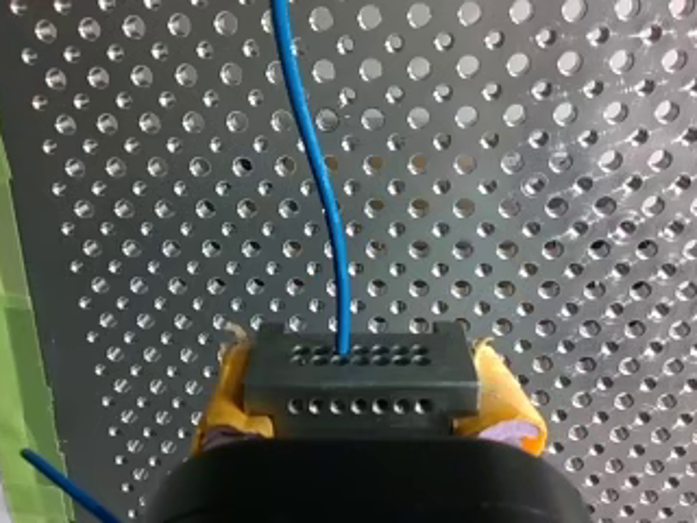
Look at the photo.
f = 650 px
How far is the surface at (695, 402) from where the picture was taken in millimetres? Leave out the unit.
=> 320
Quick one: the surface at (554, 358) nearer the lens than the surface at (249, 29)?
=> no
the surface at (181, 456) vs the surface at (526, 77), which is further away
=> surface at (181, 456)
Report the depth value at the surface at (626, 449). Use millimetres. Leave out the unit.
=> 335
Depth of the surface at (639, 343) from the viewer in millimetres? Leave out the unit.
=> 311
